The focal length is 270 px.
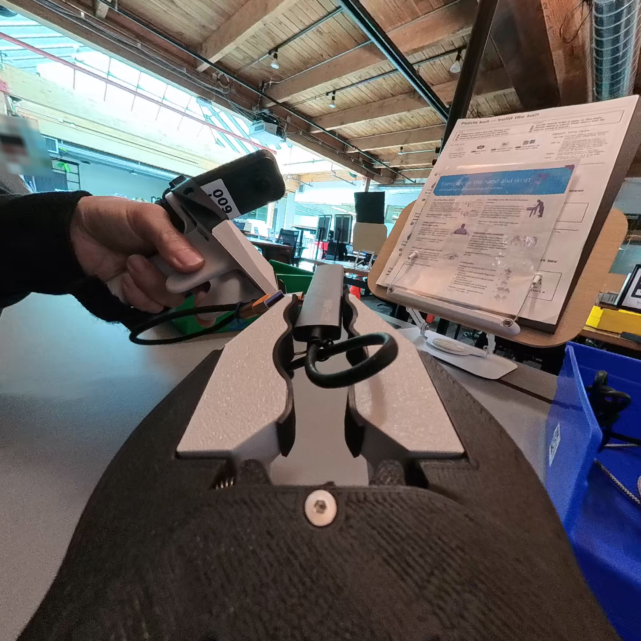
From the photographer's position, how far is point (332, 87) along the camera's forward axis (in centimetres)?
463.9

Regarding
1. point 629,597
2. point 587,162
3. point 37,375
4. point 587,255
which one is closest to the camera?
point 629,597

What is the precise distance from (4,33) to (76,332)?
21.368 feet

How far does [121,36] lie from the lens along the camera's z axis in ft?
11.749

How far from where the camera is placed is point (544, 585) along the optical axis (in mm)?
41

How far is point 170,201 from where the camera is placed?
0.671ft

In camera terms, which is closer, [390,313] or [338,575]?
[338,575]

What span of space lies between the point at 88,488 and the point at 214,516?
182mm

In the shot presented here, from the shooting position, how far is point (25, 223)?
191 mm

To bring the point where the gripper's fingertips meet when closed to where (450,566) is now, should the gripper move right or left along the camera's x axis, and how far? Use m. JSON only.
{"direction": "right", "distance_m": 0.021}

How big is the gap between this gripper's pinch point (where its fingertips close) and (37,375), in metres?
0.297

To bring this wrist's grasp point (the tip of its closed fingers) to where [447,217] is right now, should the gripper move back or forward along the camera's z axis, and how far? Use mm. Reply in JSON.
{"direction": "forward", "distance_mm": 362}

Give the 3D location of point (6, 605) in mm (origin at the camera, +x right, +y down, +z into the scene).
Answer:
(-131, 120, 113)

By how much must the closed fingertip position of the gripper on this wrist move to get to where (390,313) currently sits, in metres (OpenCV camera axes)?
(0.808, -0.065, 2.969)

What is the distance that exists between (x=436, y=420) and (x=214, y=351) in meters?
0.072

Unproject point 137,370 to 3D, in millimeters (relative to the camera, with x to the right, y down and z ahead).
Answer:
(-201, 54, 295)

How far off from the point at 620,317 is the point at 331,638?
6.231 feet

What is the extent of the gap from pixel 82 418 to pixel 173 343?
5.42 inches

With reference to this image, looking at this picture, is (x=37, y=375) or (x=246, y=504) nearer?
(x=246, y=504)

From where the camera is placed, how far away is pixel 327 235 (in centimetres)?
325.3

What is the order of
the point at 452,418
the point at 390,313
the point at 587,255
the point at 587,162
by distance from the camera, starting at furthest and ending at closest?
the point at 390,313
the point at 587,162
the point at 587,255
the point at 452,418

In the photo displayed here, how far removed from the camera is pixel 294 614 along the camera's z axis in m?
0.038

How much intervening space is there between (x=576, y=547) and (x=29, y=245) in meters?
0.375

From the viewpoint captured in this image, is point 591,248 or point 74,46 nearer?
point 591,248

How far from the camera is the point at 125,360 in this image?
31.1 centimetres

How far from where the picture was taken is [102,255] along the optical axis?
20.4 centimetres

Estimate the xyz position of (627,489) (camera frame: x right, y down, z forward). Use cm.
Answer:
(28.0, 15.4, 24.5)
